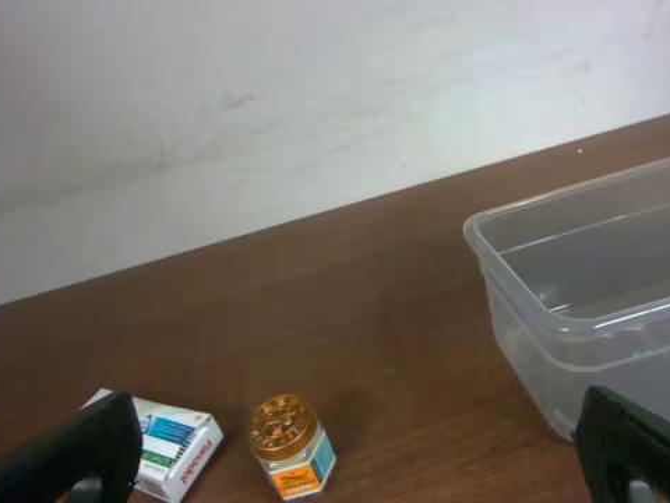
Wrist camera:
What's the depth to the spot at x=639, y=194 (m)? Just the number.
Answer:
0.306
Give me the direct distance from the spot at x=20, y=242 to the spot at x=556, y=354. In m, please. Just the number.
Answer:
0.651
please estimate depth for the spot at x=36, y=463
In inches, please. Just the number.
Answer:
2.7
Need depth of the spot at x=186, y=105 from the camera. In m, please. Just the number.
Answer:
0.555
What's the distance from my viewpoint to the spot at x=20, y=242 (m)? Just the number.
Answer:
0.608
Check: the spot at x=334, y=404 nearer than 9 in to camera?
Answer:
No
